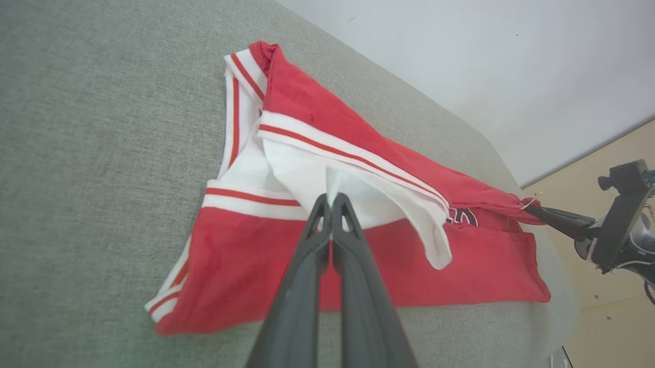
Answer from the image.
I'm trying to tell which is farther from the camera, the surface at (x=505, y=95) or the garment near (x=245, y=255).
the surface at (x=505, y=95)

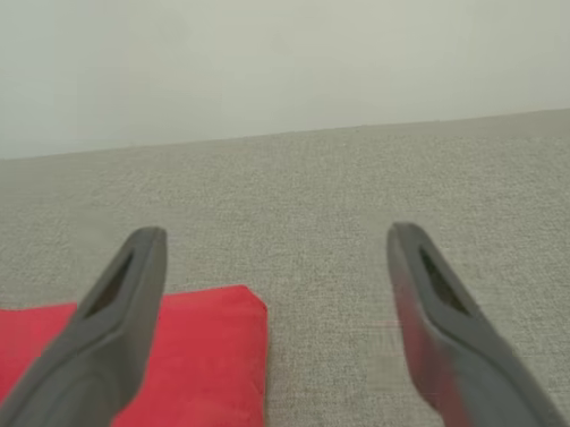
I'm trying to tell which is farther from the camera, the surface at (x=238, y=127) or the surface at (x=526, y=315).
the surface at (x=238, y=127)

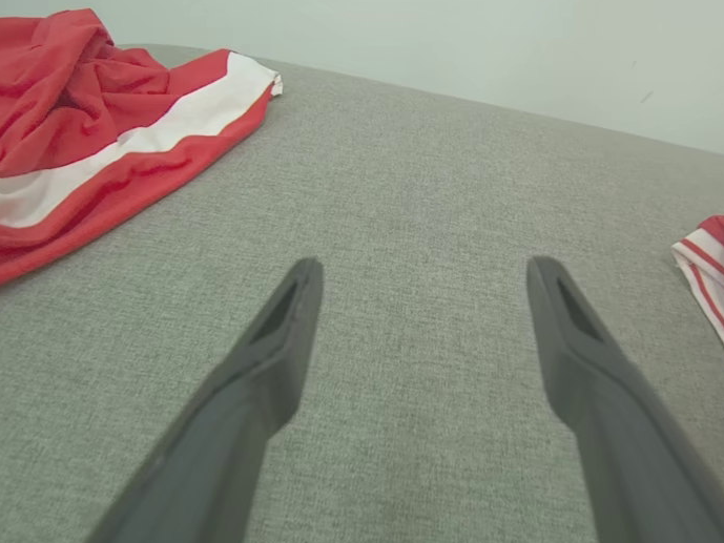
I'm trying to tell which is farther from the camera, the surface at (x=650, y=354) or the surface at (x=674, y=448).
the surface at (x=650, y=354)

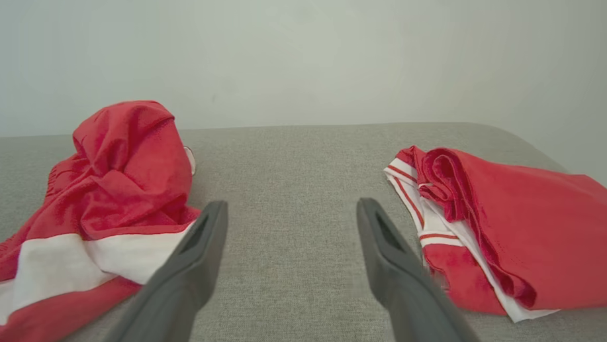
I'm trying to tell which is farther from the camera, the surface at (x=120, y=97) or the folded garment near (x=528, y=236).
the surface at (x=120, y=97)

